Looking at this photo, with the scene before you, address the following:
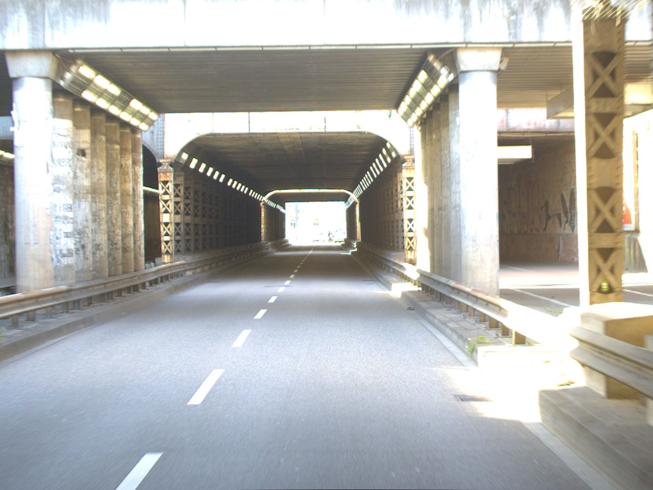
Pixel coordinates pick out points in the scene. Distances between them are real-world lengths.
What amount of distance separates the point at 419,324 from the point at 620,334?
42.6 feet

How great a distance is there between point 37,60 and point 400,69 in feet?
23.6

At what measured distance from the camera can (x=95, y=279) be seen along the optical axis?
2836 centimetres

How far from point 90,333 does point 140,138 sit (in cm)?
1277

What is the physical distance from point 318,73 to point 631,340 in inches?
696

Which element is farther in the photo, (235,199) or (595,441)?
(235,199)

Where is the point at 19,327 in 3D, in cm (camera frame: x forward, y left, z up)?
(2076, 454, -121)

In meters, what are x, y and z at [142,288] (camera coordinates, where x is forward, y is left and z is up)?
(33.02, 4.35, -1.02)

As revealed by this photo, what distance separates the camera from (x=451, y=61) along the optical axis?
2451 centimetres

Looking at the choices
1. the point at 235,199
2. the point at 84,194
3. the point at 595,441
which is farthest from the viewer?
the point at 235,199

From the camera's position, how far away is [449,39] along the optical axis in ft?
78.2

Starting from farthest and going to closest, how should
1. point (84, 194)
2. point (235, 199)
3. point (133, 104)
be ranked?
point (235, 199) → point (133, 104) → point (84, 194)

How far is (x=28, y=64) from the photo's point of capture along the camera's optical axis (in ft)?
79.4

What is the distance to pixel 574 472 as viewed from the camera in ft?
30.8

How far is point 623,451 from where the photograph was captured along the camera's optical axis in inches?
354

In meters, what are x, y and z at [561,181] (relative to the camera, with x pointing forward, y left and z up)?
(55.16, -9.28, 2.49)

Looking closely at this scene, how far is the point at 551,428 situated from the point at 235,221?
56.2m

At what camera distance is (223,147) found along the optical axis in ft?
172

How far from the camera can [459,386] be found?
14712mm

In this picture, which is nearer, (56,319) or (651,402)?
(651,402)

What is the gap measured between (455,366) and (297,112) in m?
21.0

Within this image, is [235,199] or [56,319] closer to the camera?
[56,319]

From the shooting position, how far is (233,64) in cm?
2646
